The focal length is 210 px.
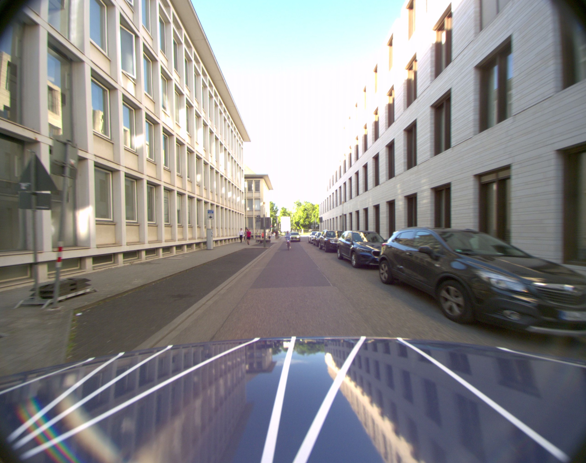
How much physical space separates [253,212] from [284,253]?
23467 millimetres

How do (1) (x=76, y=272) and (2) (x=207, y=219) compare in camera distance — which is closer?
(1) (x=76, y=272)

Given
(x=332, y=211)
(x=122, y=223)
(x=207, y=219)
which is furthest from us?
(x=332, y=211)

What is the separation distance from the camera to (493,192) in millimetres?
7776

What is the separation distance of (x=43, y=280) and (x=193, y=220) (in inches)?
362

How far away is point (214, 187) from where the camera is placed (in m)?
18.5

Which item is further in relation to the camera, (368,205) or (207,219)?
(368,205)

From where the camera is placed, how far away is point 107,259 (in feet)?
26.4

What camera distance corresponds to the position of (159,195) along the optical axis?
10762 mm

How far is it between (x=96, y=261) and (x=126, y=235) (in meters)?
1.64

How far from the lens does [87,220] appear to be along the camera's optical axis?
22.7 feet

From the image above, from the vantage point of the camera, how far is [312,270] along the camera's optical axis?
884 centimetres

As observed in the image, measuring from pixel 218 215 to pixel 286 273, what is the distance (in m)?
13.8

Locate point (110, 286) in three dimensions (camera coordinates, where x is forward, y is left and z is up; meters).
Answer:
(6.11, 5.44, -1.56)

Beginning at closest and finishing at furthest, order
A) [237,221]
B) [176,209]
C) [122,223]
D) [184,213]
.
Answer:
[122,223] → [176,209] → [184,213] → [237,221]

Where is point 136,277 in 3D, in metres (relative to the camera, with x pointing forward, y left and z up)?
(7.19, 5.51, -1.54)

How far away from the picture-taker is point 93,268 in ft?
24.2

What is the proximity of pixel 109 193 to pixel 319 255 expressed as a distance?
11351mm

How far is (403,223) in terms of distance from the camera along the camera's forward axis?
1278 cm

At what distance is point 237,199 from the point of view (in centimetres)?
2668

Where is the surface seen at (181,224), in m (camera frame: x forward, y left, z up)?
(13.30, 7.27, 0.63)

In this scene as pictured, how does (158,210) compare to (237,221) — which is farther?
(237,221)

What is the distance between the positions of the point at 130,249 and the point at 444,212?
1452 centimetres
